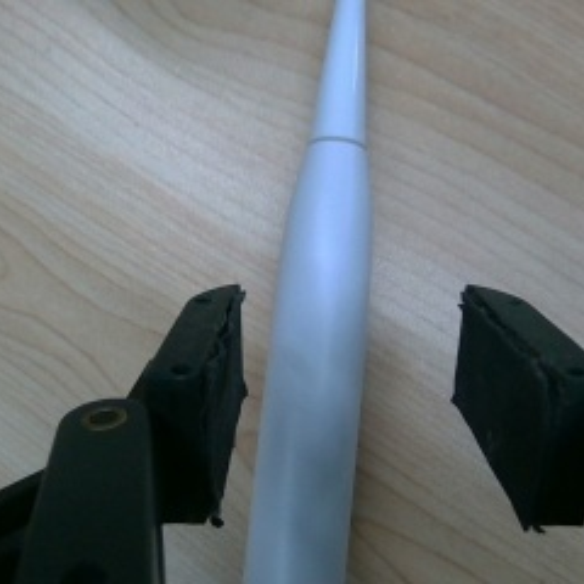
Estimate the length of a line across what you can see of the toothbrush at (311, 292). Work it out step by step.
Physical size ≈ 2.2 cm
Opposite edges: (278, 289), (365, 298)
Size in the image = sqrt((365 - 278)^2 + (298 - 289)^2) = 87 px
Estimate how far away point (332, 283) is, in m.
0.129
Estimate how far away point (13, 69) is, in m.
0.158
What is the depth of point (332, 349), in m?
0.128
